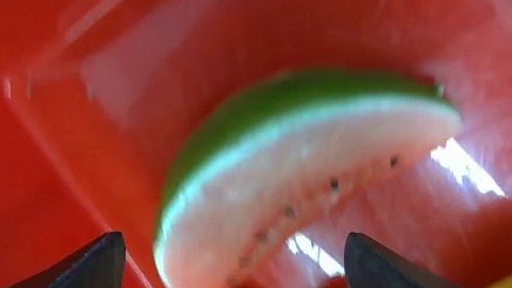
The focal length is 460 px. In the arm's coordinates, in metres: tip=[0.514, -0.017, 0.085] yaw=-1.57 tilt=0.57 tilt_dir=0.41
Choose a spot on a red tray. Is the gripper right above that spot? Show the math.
Red tray: at (34, 91)
Going straight down, the gripper lands at: (256, 203)
Offset right in the picture ~ -0.116 m
Offset up in the picture ~ 0.037 m
Picture right, in the arm's axes = (cos(yaw), sin(yaw)) = (cos(-1.57), sin(-1.57)) = (0.001, -1.000)
Picture up, in the arm's axes = (-sin(yaw), cos(yaw)) = (1.000, 0.001)
Move = offset right * picture right + offset up * picture up = -0.116 * (0.001, -1.000) + 0.037 * (1.000, 0.001) = (0.037, 0.116) m
Goal = tip + move = (0.514, -0.017) + (0.037, 0.116) = (0.551, 0.099) m
Distance to move = sqrt(0.037**2 + 0.116**2) = 0.122 m
Lined up (within 0.02 m)? 0.122 >= 0.02, so no
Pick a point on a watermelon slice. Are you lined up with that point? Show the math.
Watermelon slice: at (305, 138)
Going straight down, the gripper lands at: (256, 203)
Offset right in the picture ~ 0.019 m
Offset up in the picture ~ 0.029 m
Picture right, in the arm's axes = (cos(yaw), sin(yaw)) = (cos(-1.57), sin(-1.57)) = (0.001, -1.000)
Picture up, in the arm's axes = (-sin(yaw), cos(yaw)) = (1.000, 0.001)
Move = offset right * picture right + offset up * picture up = 0.019 * (0.001, -1.000) + 0.029 * (1.000, 0.001) = (0.029, -0.019) m
Goal = tip + move = (0.514, -0.017) + (0.029, -0.019) = (0.543, -0.036) m
Distance to move = sqrt(0.029**2 + (-0.019)**2) = 0.035 m
Lined up (within 0.02 m)? 0.035 >= 0.02, so no
